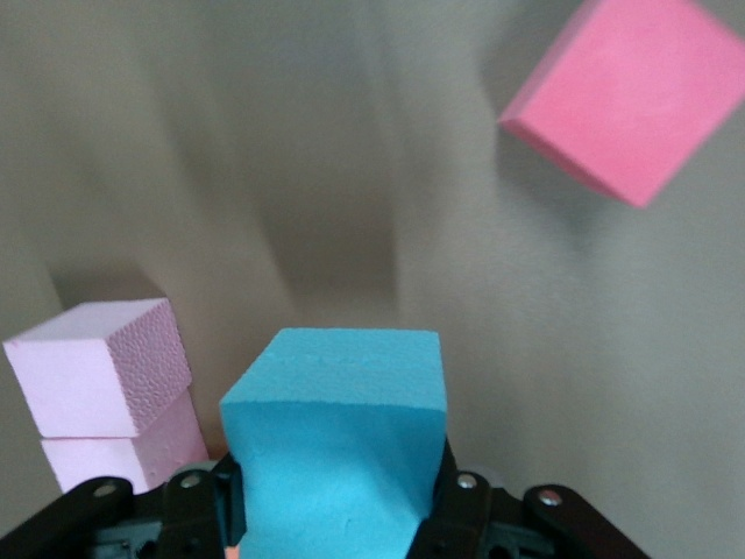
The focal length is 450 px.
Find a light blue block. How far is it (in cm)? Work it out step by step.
Pixel: (334, 416)
Edges: (228, 443), (444, 443)
Size in the image = 444 − 228 = 216 px
Real size ≈ 5.7 cm
Distance from the camera = focal length × real size / size in the image = 450 × 5.7 / 216 = 11.9 cm
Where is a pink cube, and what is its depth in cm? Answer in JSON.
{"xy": [146, 459], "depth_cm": 25.7}
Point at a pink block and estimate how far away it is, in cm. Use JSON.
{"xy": [99, 369], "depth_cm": 23.4}
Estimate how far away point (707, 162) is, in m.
0.216
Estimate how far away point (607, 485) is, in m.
0.281
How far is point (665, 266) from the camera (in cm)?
23.4
